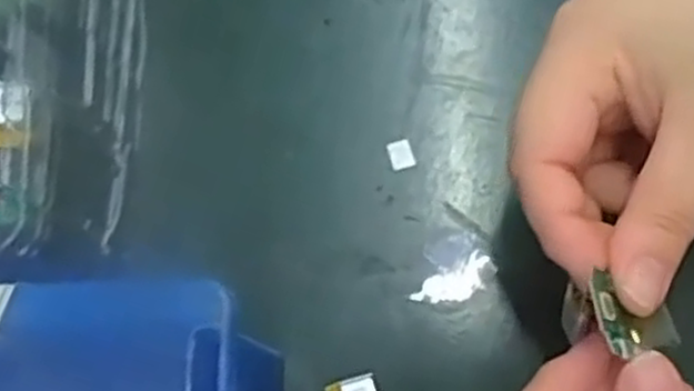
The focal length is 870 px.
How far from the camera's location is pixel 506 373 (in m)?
0.29

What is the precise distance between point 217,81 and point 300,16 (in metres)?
0.04

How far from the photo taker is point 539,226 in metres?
0.23

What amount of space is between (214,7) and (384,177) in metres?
0.09

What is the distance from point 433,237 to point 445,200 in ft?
0.05

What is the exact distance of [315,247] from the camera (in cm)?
31.4

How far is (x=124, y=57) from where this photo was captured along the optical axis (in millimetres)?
318

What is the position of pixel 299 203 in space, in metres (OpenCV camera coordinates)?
(-0.016, 0.004, 0.318)

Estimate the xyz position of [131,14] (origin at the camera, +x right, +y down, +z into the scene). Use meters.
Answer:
(-0.071, -0.061, 0.322)

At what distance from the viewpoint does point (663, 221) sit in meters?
0.22

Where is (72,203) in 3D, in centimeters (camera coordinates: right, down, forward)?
(-8.1, 0.3, 28.4)

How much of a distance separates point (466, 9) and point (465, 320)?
0.388ft

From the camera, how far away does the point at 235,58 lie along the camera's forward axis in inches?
13.33

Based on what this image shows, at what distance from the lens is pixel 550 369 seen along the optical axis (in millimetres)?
229

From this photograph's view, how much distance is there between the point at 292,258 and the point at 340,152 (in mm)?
42

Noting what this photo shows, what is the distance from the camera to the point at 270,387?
0.29 metres

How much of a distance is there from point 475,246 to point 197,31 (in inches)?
5.16

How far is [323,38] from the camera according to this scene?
1.106ft
